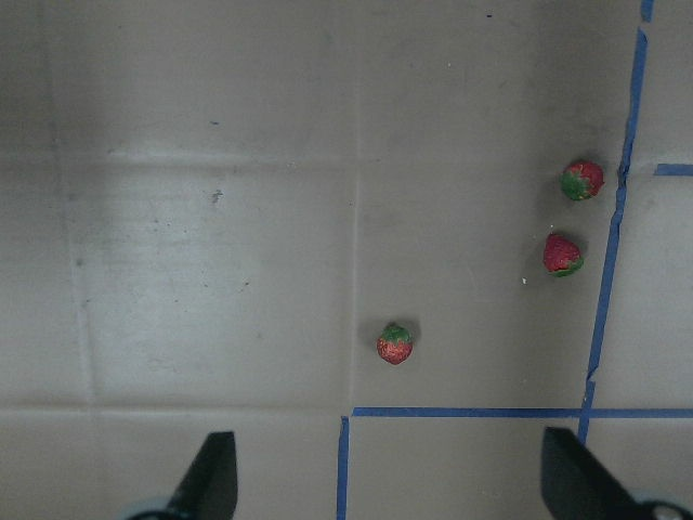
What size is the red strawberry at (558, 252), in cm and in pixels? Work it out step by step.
Physical size ≈ 3.8 cm
Edges: (550, 234), (569, 273)
Size in the image = √((569 - 550)² + (273 - 234)²) = 43 px
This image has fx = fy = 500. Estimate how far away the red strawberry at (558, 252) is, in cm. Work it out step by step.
Depth = focal length · physical size / size in the image = 500 · 3.8 / 43 = 44.2 cm
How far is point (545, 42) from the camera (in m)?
0.410
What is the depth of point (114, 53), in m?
0.405
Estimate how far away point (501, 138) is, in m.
0.429
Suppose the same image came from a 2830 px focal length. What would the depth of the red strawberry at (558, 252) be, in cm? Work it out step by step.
Depth = focal length · physical size / size in the image = 2830 · 3.8 / 43 = 250.1 cm
